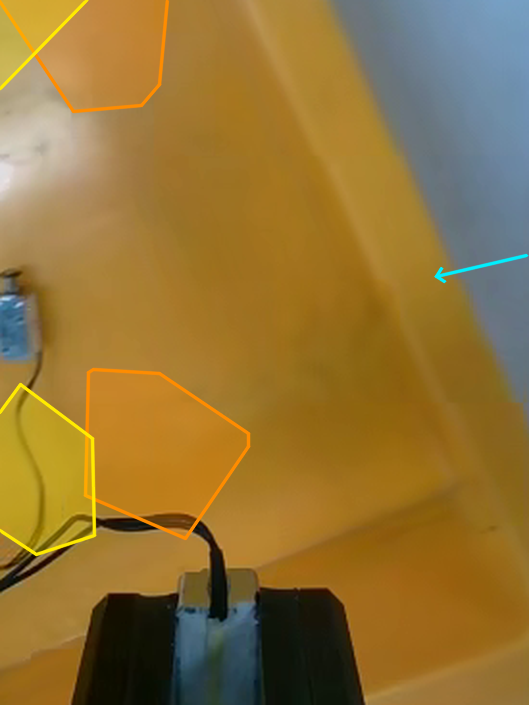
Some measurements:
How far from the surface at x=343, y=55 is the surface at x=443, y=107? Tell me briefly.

Approximately 7.9 cm.

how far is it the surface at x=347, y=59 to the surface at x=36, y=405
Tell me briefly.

It comes to 16.0 cm.

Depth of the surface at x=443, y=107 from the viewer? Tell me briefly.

Somewhere near 21.9 cm.

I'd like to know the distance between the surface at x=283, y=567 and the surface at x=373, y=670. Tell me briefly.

Looks like 6.1 cm.

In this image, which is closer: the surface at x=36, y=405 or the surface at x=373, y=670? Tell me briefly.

The surface at x=373, y=670 is in front.

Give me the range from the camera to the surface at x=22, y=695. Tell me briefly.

That's 28.1 cm.

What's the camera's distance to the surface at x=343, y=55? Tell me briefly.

15.0 cm.

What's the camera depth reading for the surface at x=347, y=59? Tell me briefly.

It's roughly 15.1 cm from the lens.

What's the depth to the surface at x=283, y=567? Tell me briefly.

Looks like 27.1 cm.

